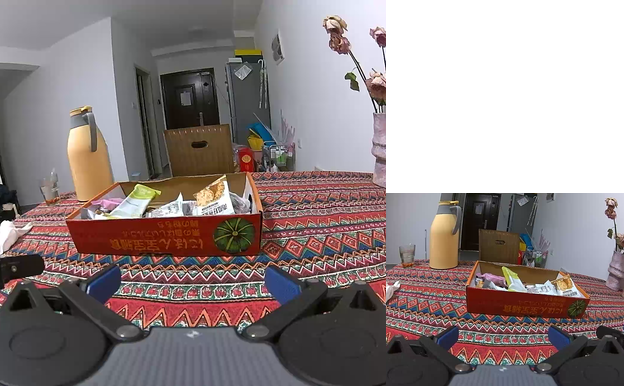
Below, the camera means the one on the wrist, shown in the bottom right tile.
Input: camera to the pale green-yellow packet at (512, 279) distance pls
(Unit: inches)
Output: 14.0 inches.
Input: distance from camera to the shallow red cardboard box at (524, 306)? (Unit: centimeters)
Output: 32.2 centimeters.
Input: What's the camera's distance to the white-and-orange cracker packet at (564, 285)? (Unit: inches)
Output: 14.0 inches.
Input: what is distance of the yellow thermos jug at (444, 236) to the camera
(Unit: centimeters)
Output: 51.6 centimeters.
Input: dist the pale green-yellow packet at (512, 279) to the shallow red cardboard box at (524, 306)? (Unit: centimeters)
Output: 7.7 centimeters.
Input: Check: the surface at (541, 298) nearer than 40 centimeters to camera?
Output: Yes.
